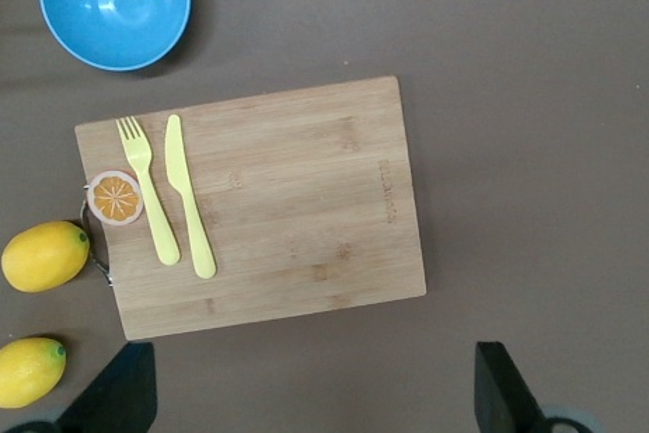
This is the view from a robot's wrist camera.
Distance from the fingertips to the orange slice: 45 centimetres.
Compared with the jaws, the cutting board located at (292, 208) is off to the left.
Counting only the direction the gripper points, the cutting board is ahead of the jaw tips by 40 centimetres.
